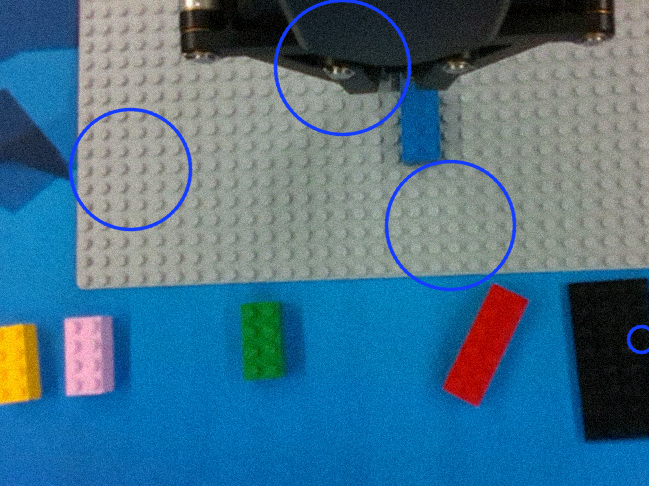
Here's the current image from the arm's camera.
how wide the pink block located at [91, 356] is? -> 2 cm
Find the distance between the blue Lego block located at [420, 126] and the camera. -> 28 cm
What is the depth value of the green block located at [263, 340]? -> 28 cm
